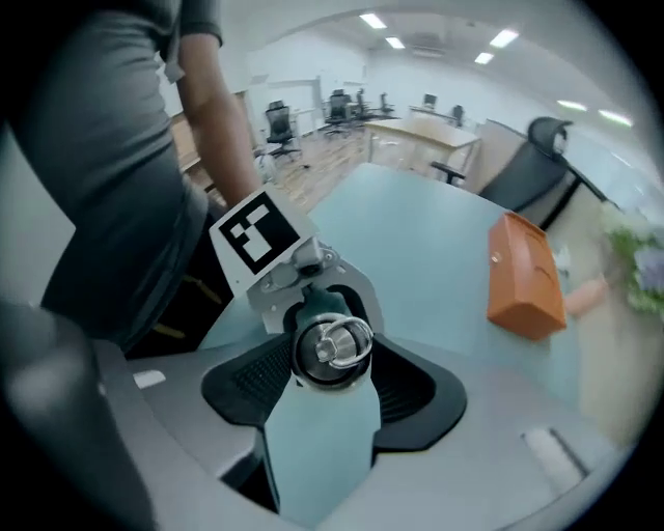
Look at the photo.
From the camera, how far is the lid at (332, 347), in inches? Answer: The camera is 3.3 in from the lid at (332, 347).
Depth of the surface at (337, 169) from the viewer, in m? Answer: Looks like 2.337 m.
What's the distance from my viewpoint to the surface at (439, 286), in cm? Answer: Around 24.9 cm.
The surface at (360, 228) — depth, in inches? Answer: The surface at (360, 228) sits about 13.5 in away.
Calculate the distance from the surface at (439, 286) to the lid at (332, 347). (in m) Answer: approx 0.252 m
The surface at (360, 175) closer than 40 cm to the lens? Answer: no
